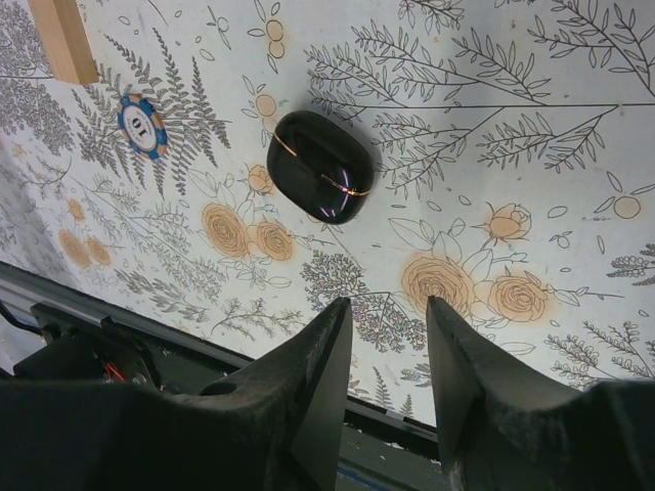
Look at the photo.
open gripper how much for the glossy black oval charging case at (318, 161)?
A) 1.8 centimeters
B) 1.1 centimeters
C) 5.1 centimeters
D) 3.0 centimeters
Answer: C
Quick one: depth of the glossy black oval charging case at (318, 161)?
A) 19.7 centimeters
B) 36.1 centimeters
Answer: A
